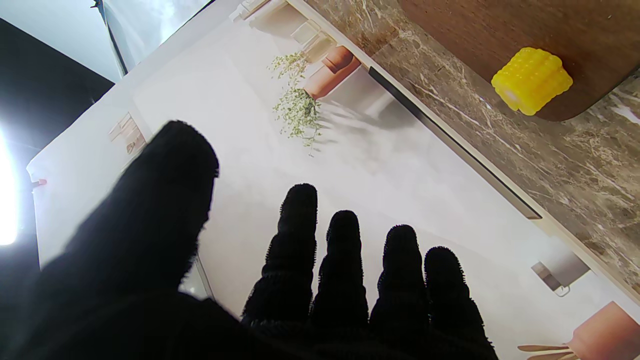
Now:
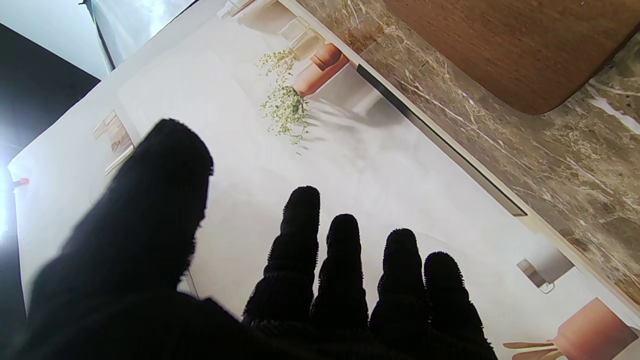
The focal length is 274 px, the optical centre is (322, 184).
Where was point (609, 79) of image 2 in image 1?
[633, 88]
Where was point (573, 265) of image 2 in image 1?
[588, 268]
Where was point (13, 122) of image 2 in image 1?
[28, 123]
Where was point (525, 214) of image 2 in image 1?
[539, 217]
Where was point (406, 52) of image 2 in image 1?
[422, 56]
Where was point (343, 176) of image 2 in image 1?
[355, 178]
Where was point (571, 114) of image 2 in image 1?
[592, 121]
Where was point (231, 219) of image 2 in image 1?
[244, 220]
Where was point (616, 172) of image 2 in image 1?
[636, 179]
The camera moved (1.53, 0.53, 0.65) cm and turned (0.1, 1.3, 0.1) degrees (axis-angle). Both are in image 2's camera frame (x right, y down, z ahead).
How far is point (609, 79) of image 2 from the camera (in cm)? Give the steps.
In image 1: (633, 88)
Lens distortion: too large to triangulate
Depth ≈ 18.2 cm
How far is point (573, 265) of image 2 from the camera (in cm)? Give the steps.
In image 1: (588, 268)
Lens distortion: small
Corrected for the turn = (588, 268) rotated by (-0.1, -1.3, -0.1) degrees = (576, 266)
Disparity in x = 576 - 573 = 3 px, too small to triangulate
Depth ≈ 44.6 cm
